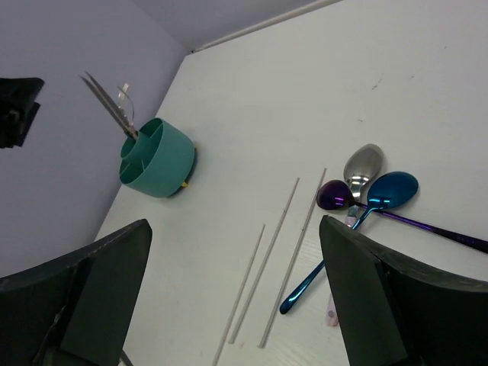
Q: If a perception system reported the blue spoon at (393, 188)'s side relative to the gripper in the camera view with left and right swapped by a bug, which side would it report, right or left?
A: Left.
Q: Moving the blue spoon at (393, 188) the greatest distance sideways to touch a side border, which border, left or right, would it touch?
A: Left.
